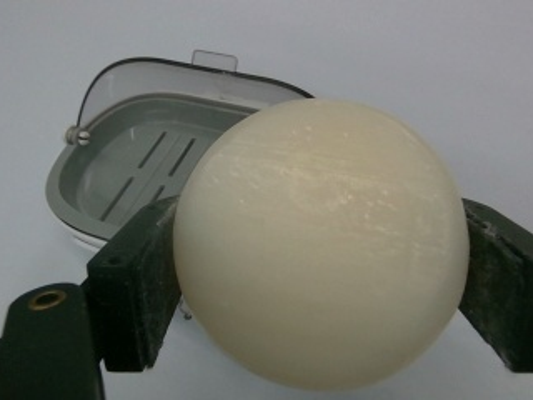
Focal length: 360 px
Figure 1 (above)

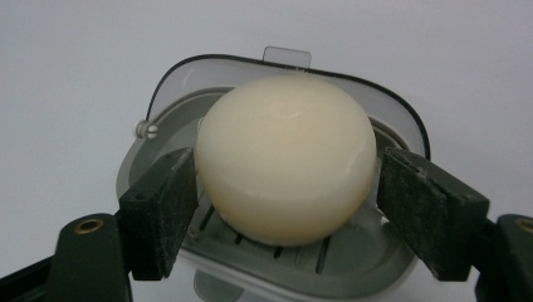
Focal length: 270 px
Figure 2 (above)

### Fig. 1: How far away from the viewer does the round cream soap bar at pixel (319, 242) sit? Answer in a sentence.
The distance from the camera to the round cream soap bar at pixel (319, 242) is 2.8 inches.

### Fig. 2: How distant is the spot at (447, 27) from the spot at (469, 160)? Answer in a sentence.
A string stretched from the spot at (469, 160) to the spot at (447, 27) would measure 3.4 inches.

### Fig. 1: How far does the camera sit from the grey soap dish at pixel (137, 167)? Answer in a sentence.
The estimated depth of the grey soap dish at pixel (137, 167) from the camera is 7.0 inches.

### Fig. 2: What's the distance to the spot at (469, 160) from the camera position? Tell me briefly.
The scene depth at the spot at (469, 160) is 5.6 inches.

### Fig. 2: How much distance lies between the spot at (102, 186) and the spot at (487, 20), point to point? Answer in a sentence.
The straight-line distance between the spot at (102, 186) and the spot at (487, 20) is 10.4 inches.

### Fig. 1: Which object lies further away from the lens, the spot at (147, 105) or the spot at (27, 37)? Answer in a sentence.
Measured from the camera, the farther of the spot at (147, 105) and the spot at (27, 37) is the spot at (27, 37).

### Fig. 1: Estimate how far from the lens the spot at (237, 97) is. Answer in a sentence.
In camera coordinates, the spot at (237, 97) has a depth of 7.0 inches.

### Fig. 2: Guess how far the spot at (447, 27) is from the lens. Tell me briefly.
The depth of the spot at (447, 27) is 6.6 inches.

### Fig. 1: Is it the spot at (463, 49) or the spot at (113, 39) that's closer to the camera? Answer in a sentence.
Of the spot at (463, 49) and the spot at (113, 39), the shallower in depth is the spot at (463, 49).

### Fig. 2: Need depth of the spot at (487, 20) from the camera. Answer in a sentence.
The range from the camera to the spot at (487, 20) is 6.4 inches.

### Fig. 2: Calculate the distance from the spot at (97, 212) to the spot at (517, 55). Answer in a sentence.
A straight line from the spot at (97, 212) to the spot at (517, 55) would be 10.6 inches long.

